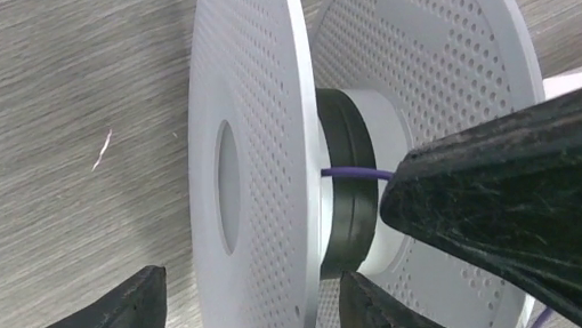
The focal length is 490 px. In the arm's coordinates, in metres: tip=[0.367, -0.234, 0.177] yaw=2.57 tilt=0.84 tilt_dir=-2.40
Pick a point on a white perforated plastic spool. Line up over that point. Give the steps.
White perforated plastic spool: pixel (418, 39)
Going straight down, the gripper lands at: (250, 278)
Offset right in the image ≈ 0.063 m
Offset up in the image ≈ 0.078 m
Image right, in the arm's axes = (cos(yaw), sin(yaw)) = (cos(2.57), sin(2.57)) = (-0.841, 0.541)
Image up, in the arm's axes = (-sin(yaw), cos(yaw)) = (-0.541, -0.841)
Move = offset right * image right + offset up * image up = 0.063 * (-0.841, 0.541) + 0.078 * (-0.541, -0.841) = (-0.095, -0.032) m
Goal = tip + move = (0.367, -0.234) + (-0.095, -0.032) = (0.272, -0.266) m
Distance to move = sqrt((-0.095)^2 + (-0.032)^2) = 0.100 m
Lined up before the move (within 0.02 m)? 0.100 >= 0.02, so no
